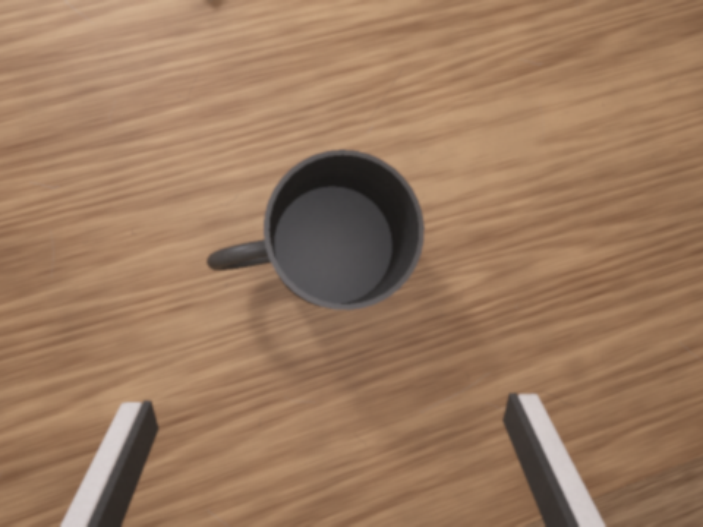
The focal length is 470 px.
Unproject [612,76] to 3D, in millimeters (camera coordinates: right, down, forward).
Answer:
(205, -146, 374)

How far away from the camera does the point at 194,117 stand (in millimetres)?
332

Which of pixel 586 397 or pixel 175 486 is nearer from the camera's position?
pixel 175 486

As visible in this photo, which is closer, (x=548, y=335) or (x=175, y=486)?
(x=175, y=486)

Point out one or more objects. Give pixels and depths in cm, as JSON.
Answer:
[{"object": "mug", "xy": [337, 232], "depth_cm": 33.4}]

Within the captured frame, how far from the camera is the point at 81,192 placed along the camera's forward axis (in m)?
0.319

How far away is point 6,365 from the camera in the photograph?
0.304 meters

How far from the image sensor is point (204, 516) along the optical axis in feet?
1.022

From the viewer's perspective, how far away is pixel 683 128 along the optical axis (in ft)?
1.241

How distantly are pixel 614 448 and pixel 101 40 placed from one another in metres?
0.468

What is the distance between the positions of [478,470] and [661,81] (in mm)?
333

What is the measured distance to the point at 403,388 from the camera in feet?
1.097

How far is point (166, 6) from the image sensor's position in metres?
0.336

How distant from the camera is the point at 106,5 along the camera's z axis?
13.02 inches

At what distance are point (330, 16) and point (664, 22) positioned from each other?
0.884 feet

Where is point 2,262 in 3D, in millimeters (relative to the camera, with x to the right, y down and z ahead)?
(-229, 0, 309)

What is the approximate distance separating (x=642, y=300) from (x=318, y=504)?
11.05 inches
